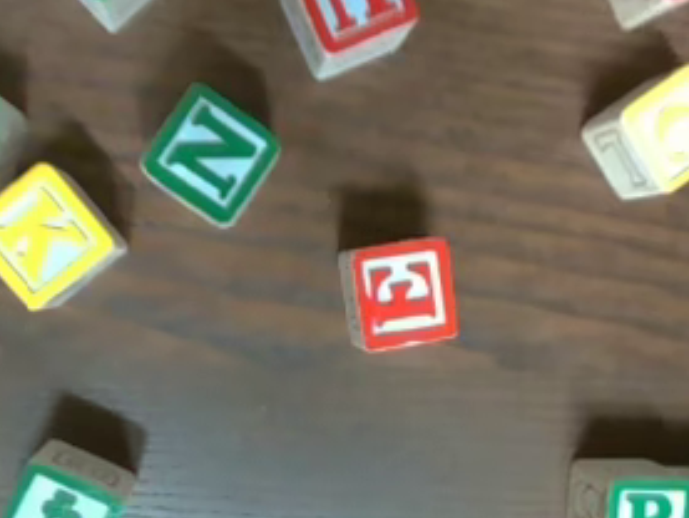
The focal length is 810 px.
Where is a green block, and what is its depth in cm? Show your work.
Location: (210, 158)
Edge pixels: (167, 125), (257, 188)
Size in pixels = sqrt((257 - 167)**2 + (188 - 125)**2) = 110 px
Actual size ~ 3.0 cm
Depth = focal length * actual size / size in pixels = 810 * 3.0 / 110 = 22.1 cm
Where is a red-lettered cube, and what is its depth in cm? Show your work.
Location: (399, 282)
Edge pixels: (348, 303), (453, 286)
Size in pixels = sqrt((453 - 348)**2 + (303 - 286)**2) = 106 px
Actual size ~ 3.2 cm
Depth = focal length * actual size / size in pixels = 810 * 3.2 / 106 = 24.5 cm
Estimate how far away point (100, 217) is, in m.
0.238
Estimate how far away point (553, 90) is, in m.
0.272
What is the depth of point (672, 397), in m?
0.289
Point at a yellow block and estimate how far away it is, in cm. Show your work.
Location: (43, 240)
Edge pixels: (5, 189), (81, 284)
Size in pixels = sqrt((81 - 5)**2 + (284 - 189)**2) = 122 px
Actual size ~ 3.3 cm
Depth = focal length * actual size / size in pixels = 810 * 3.3 / 122 = 21.9 cm
